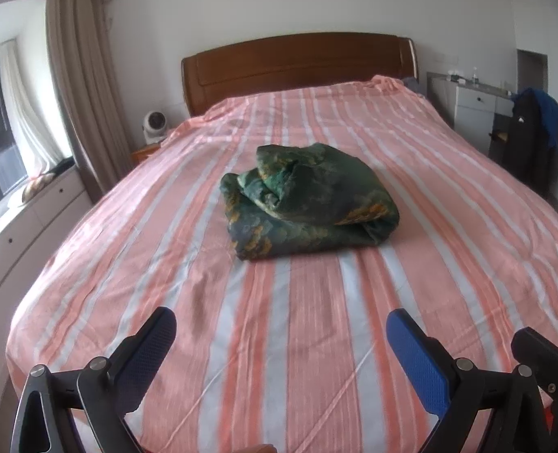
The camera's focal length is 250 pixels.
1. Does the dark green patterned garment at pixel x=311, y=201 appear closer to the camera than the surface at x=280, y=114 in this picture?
Yep
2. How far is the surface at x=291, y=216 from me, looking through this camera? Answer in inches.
15.6in
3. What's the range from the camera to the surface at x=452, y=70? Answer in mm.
1566mm
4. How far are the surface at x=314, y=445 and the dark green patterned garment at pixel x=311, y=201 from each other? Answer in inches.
13.0in
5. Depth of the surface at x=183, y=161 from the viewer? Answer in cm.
93.1cm
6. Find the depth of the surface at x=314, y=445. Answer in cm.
17.5cm
